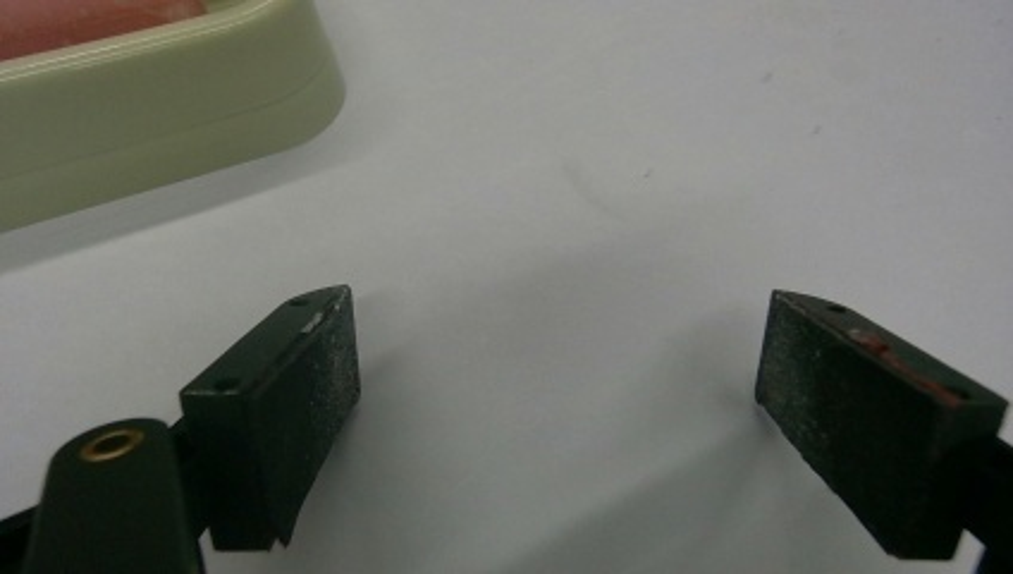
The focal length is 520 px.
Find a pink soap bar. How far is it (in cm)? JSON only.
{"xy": [44, 25], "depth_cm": 13.4}
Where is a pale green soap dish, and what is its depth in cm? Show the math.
Pixel: (149, 106)
Endpoints: (135, 33), (177, 177)
Size in the image = sqrt((177 - 135)**2 + (177 - 33)**2) = 150 px
Real size ~ 3.3 cm
Depth = focal length * real size / size in the image = 520 * 3.3 / 150 = 11.4 cm
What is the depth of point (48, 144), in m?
0.107
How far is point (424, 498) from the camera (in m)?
0.094
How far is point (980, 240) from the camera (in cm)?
12.6
